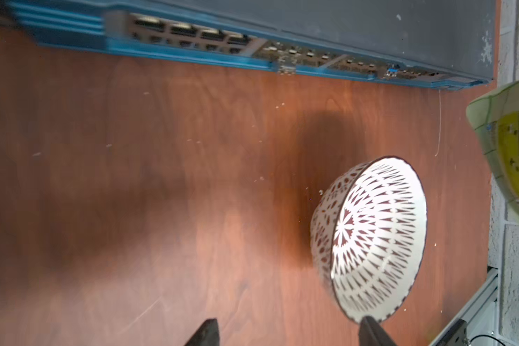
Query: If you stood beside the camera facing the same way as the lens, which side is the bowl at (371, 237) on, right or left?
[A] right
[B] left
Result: A
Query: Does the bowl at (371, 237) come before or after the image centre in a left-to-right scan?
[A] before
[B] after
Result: B
